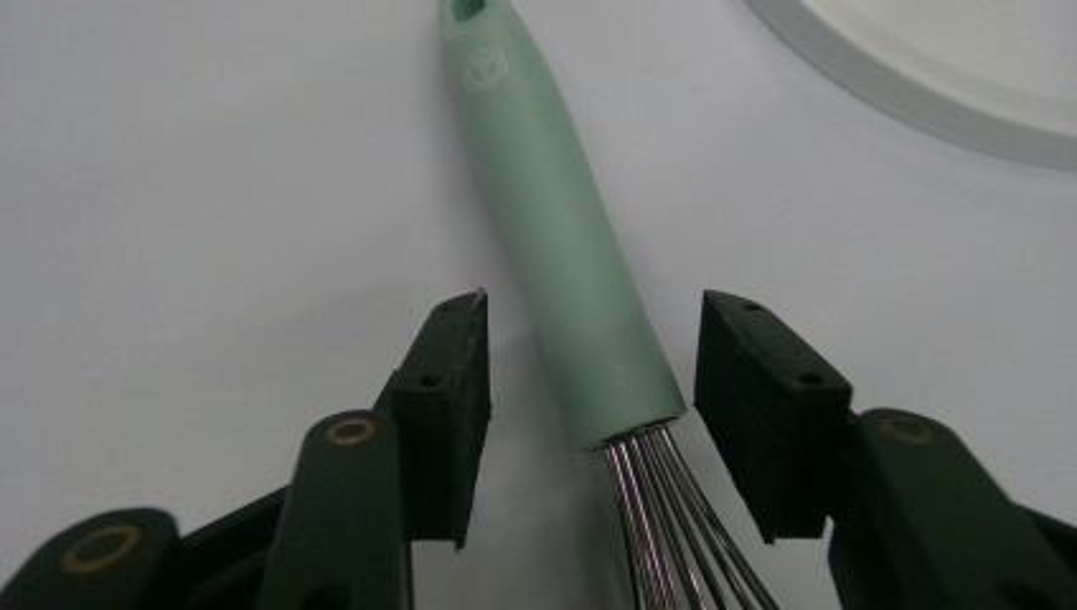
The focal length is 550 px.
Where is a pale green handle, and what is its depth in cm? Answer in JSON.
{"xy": [615, 385], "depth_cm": 9.9}
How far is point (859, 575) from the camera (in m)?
0.07
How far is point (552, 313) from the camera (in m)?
0.11
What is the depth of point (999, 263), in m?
0.14
